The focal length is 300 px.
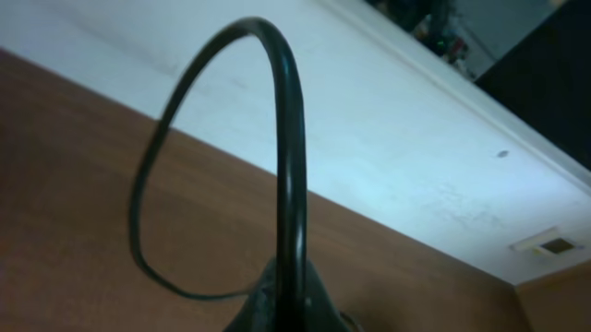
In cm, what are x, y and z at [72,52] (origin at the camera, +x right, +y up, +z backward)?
(-39.6, 20.3, -52.4)

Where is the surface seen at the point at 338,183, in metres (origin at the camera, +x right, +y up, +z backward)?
(0.100, -0.041, -0.714)

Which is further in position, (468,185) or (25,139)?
(468,185)

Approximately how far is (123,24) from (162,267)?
0.396m

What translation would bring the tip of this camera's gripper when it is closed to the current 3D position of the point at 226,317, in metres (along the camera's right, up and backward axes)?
(-0.106, -0.198, -0.362)

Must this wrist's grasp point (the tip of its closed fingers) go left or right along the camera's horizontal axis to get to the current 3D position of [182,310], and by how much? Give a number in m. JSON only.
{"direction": "left", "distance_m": 0.164}

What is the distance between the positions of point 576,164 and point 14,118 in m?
1.092

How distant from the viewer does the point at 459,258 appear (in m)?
0.903

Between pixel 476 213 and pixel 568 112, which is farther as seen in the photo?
pixel 568 112

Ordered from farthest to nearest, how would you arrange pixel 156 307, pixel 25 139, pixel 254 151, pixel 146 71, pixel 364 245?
pixel 364 245 > pixel 254 151 > pixel 146 71 > pixel 25 139 > pixel 156 307

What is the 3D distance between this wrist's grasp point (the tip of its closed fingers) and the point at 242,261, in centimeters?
46.2

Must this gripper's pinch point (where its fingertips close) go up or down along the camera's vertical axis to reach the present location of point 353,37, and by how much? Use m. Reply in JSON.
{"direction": "up", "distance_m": 0.241}

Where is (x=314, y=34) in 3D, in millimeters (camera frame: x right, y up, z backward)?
(29, 212, -480)

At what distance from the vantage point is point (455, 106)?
1.808ft

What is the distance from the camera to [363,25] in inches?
18.36

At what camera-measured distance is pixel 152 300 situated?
41.8 centimetres

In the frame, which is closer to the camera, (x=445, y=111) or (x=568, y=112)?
(x=445, y=111)

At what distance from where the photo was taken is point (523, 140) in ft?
1.947

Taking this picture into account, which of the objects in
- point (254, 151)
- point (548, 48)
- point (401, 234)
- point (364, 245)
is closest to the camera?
point (254, 151)

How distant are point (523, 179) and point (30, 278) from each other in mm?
891

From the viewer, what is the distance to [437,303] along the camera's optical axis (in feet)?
2.409

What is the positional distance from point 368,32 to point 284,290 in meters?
0.485

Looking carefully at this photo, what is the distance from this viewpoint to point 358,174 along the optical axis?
2.255 ft

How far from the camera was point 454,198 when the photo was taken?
2.369 feet

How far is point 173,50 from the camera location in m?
0.511

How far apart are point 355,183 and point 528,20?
1368mm

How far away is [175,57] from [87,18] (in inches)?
5.72
